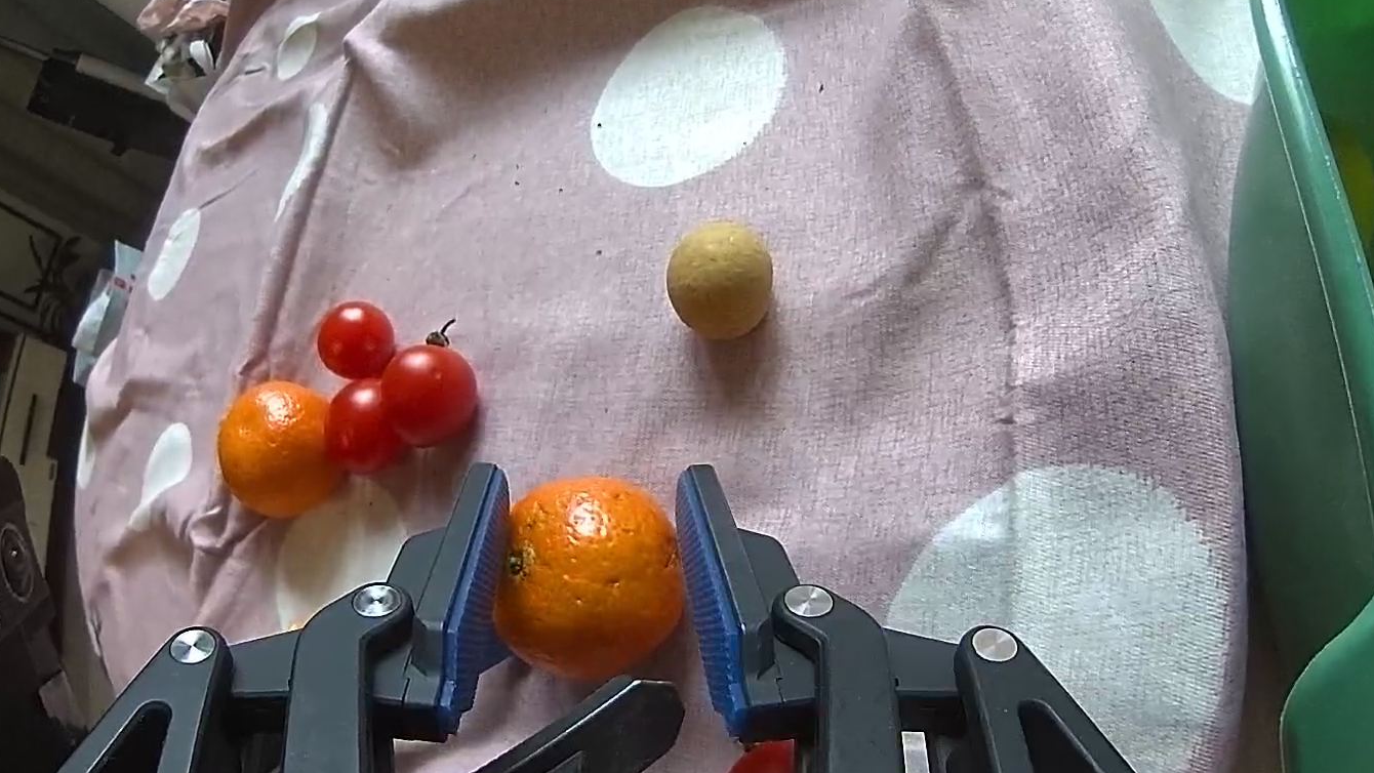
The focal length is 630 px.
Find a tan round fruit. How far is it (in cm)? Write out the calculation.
Pixel: (722, 262)
Endpoints: (719, 221), (719, 338)
Apparent size = 338 - 221 = 117 px
Real size ≈ 2.7 cm
Depth = focal length × real size / apparent size = 630 × 2.7 / 117 = 14.5 cm
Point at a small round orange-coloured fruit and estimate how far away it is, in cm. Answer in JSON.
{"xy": [272, 434], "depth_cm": 18.3}
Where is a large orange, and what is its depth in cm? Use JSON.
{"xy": [591, 592], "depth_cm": 11.0}
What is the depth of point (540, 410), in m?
0.17
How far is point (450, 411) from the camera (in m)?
0.17
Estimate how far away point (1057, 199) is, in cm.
10.1
